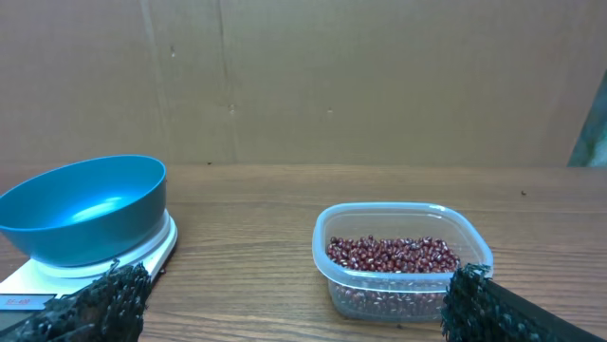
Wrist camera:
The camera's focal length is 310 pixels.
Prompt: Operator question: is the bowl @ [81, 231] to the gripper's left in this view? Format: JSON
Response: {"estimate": true}

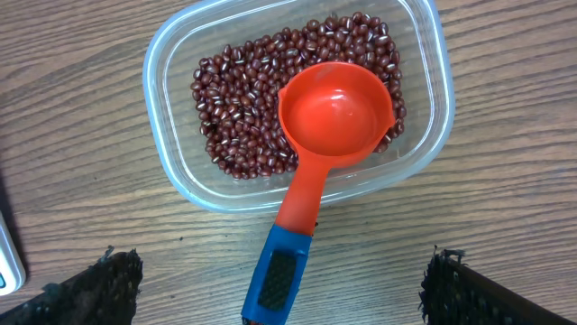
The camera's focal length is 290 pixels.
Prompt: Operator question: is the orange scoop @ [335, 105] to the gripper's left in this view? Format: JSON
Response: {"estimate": false}

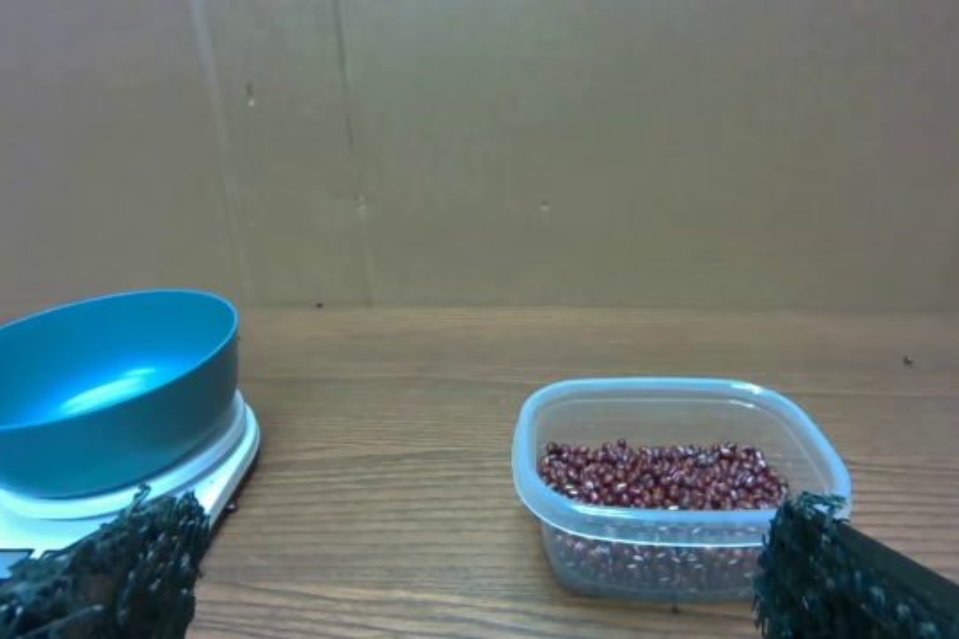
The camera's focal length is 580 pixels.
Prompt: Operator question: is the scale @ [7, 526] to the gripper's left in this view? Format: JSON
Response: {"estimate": true}

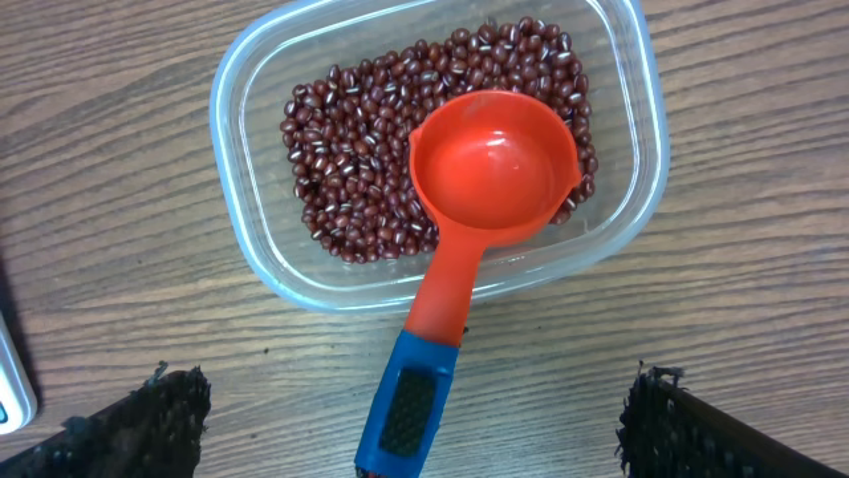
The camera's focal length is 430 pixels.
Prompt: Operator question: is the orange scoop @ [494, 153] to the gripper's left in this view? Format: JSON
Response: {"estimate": false}

